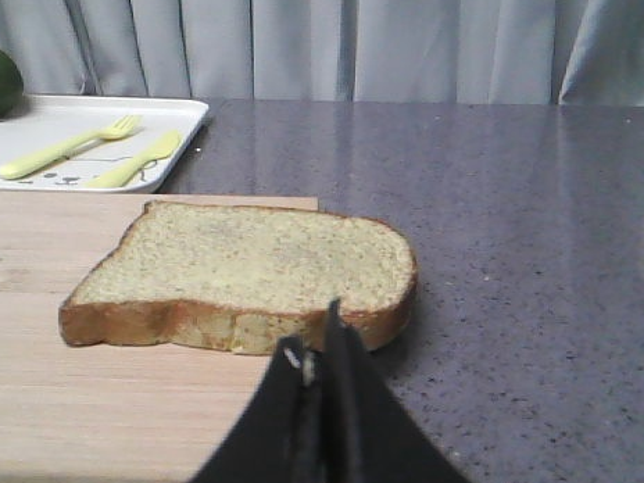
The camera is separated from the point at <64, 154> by 53.2 cm.
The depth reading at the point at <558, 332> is 32.9 cm.
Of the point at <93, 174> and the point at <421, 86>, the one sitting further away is the point at <421, 86>.
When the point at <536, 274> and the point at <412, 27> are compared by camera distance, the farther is the point at <412, 27>.
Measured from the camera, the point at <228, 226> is 34.7 cm away.
